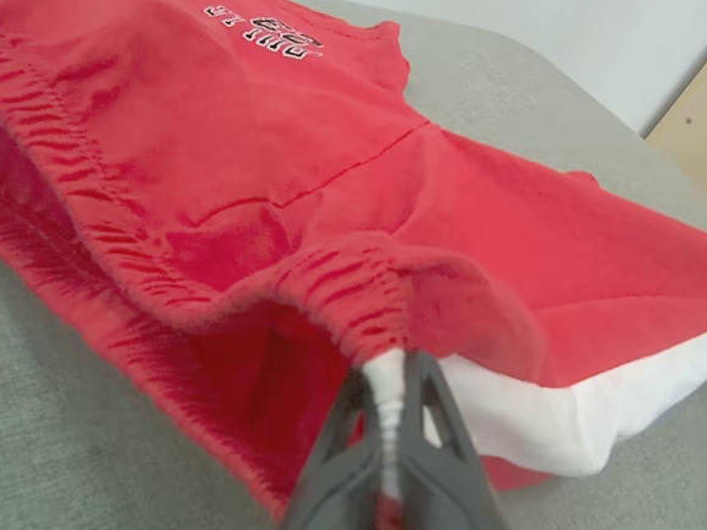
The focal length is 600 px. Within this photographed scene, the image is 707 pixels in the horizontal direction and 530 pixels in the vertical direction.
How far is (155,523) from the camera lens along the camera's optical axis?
147mm

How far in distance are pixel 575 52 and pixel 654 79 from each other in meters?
0.30

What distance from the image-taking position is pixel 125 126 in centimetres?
19.9

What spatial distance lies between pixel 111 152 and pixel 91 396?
0.08 m

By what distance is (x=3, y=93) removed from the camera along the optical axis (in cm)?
17.8

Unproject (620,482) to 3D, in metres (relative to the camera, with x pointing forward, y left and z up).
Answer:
(0.231, -0.112, -0.090)

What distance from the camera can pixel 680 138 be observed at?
1253 mm

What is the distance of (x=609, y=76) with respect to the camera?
42.24 inches

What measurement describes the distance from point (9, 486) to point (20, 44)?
13.1 centimetres

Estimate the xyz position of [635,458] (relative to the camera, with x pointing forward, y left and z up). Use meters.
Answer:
(0.246, -0.125, -0.085)

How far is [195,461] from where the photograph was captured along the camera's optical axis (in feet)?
0.54

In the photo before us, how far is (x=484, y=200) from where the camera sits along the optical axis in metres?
0.28

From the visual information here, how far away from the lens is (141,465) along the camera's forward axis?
0.16 meters

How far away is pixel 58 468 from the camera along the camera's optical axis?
146 mm

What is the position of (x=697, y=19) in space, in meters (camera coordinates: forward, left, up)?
(1.106, -0.627, 0.447)
